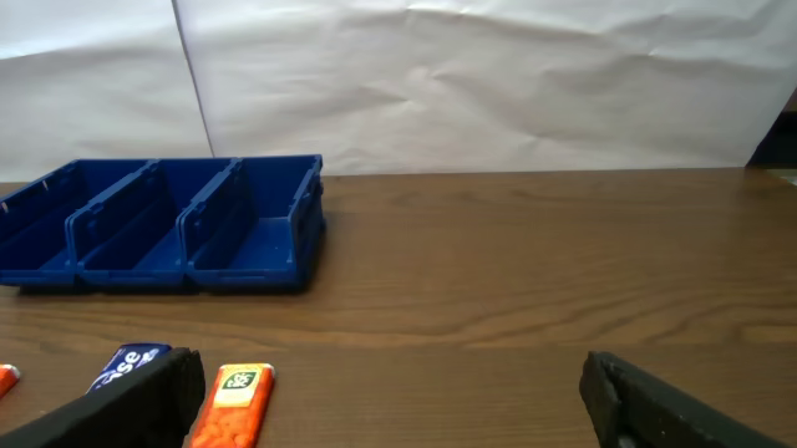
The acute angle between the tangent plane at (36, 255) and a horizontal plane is 84 degrees.
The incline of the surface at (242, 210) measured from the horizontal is 90 degrees.
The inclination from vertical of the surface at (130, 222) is 0 degrees.
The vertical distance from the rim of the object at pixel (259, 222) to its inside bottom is 3.2in.
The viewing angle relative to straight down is 60 degrees.
